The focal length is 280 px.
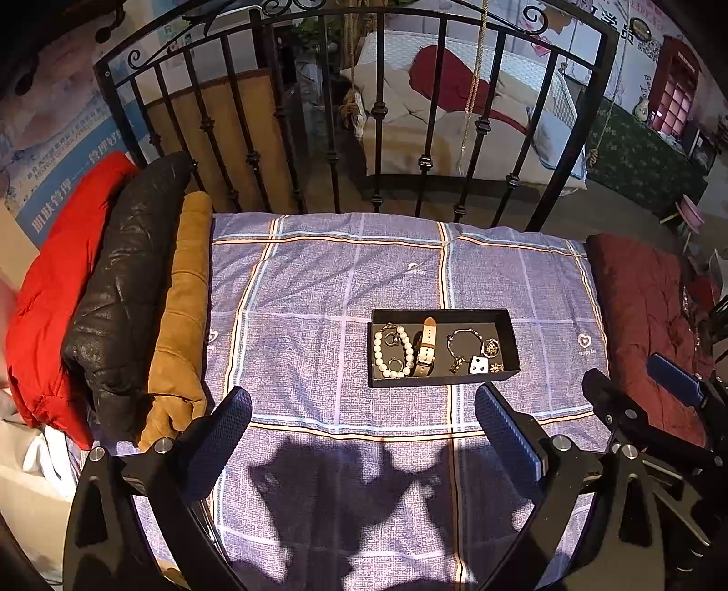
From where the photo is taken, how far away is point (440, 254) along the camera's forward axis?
17.59 inches

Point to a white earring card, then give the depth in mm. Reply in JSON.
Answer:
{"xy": [478, 363], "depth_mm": 366}

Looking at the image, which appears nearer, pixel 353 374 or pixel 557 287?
pixel 353 374

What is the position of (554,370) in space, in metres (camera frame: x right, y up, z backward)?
(0.300, -0.102, -0.356)

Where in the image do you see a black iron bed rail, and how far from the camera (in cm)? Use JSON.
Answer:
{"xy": [377, 113], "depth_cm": 49.2}

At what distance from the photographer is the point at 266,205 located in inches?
30.82

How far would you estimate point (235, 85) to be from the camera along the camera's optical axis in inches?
17.48

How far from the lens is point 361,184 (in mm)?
1338

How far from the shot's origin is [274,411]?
33.0cm

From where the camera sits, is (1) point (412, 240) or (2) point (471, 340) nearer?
(2) point (471, 340)

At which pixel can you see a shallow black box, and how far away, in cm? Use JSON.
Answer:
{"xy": [439, 314], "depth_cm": 37.5}

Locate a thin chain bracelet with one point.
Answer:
(460, 339)

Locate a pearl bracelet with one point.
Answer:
(381,358)

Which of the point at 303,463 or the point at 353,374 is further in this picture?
the point at 353,374

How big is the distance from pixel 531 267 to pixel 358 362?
360 mm

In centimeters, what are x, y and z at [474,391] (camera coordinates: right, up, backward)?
(15.2, -11.8, -35.1)

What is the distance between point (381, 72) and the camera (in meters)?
0.419

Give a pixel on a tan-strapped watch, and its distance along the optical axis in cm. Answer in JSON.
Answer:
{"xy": [427, 348], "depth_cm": 32.1}

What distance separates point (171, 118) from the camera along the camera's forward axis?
499 mm

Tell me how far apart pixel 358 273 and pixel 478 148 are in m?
0.424

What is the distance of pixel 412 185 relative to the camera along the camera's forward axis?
4.303 ft

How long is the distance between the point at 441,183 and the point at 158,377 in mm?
1431

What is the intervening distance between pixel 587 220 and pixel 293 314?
6.098 feet
